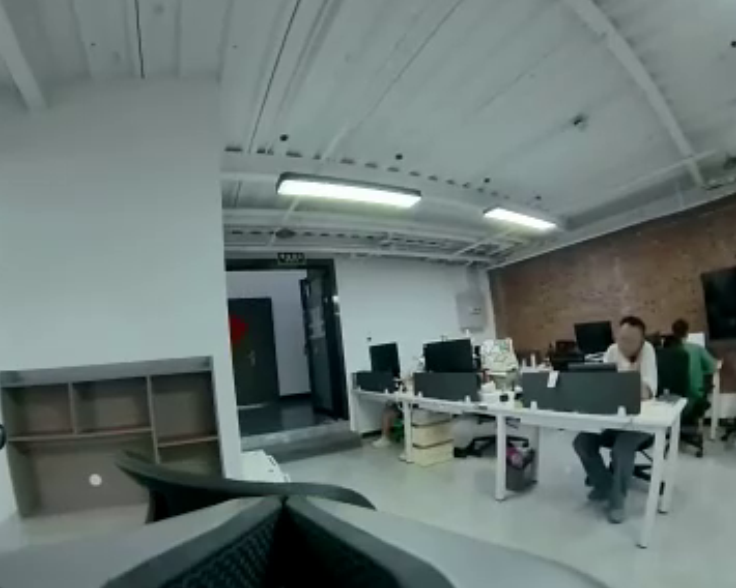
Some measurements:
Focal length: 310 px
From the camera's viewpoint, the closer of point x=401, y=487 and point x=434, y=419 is point x=401, y=487.
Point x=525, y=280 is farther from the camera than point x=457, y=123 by 2.83m.
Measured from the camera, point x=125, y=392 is 0.98m away.
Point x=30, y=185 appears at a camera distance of 0.95m.
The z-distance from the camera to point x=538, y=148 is 2.97m.
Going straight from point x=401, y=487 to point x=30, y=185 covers 3.56m.
